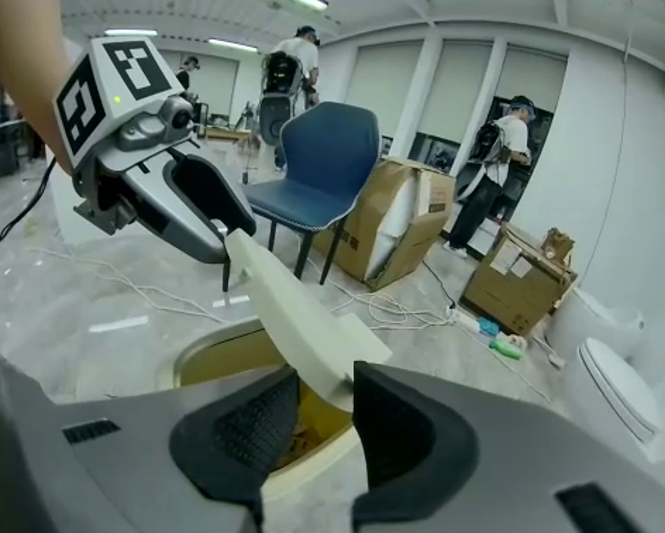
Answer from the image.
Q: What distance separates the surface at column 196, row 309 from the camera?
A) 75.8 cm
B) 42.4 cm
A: A)
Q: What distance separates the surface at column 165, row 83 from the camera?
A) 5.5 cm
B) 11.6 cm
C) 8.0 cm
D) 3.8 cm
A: B)
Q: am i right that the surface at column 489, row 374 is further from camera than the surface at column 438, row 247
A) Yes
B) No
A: B)
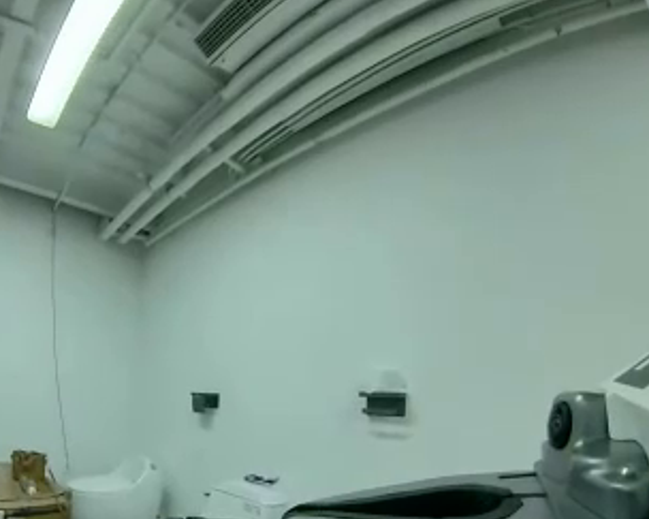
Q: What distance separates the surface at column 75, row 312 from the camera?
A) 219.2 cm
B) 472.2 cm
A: A)
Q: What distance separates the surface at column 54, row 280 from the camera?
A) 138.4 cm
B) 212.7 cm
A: B)
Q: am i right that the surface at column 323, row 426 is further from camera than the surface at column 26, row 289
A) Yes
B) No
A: B)
